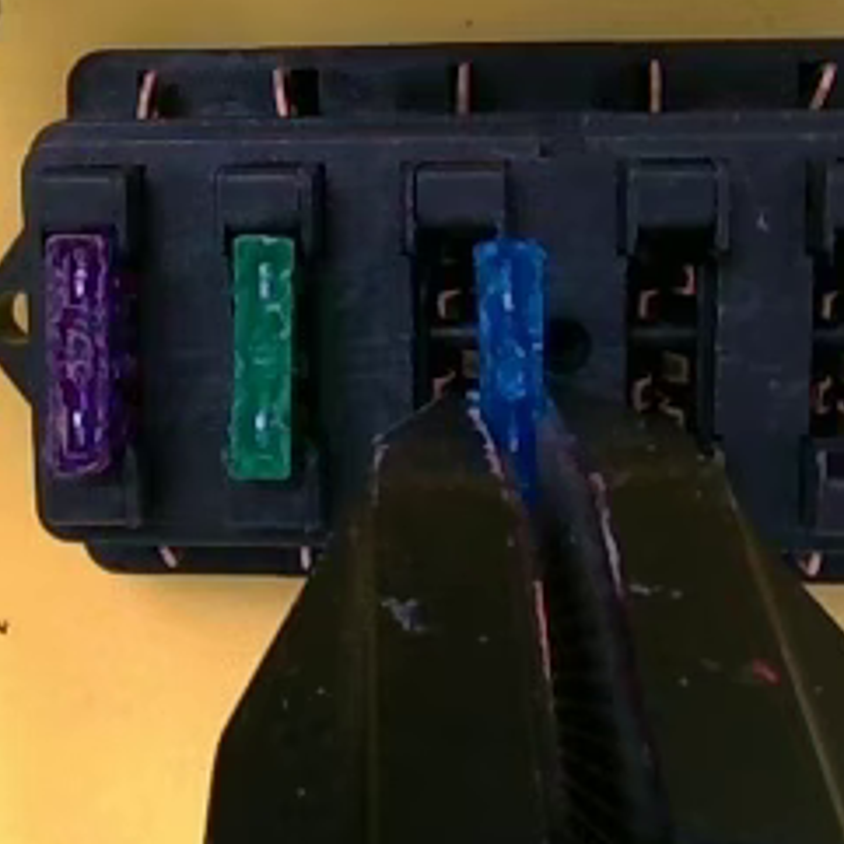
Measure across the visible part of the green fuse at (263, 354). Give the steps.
Actual span ≈ 2.0 cm
Endpoints: (259, 482), (267, 237)
Span in the image = √((267 - 259)² + (482 - 237)²) = 245 px
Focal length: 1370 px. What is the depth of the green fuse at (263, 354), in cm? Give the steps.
Depth = focal length × actual span / span in the image = 1370 × 2.0 / 245 = 11.2 cm
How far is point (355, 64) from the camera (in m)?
0.126
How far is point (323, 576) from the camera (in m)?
0.079
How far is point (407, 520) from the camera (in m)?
0.076
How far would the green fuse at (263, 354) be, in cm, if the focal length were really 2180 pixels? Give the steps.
Depth = focal length × actual span / span in the image = 2180 × 2.0 / 245 = 17.8 cm
